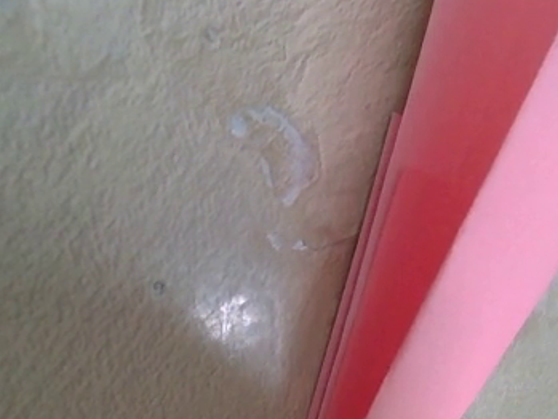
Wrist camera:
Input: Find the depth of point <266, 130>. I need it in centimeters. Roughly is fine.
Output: about 8 centimeters
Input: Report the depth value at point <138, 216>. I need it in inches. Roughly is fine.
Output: about 3 inches
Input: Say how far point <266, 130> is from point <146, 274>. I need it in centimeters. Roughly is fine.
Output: about 2 centimeters
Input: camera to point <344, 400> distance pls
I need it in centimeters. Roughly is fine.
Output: about 9 centimeters
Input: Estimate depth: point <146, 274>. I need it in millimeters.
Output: about 70 millimeters
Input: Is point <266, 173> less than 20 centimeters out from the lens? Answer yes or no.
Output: yes
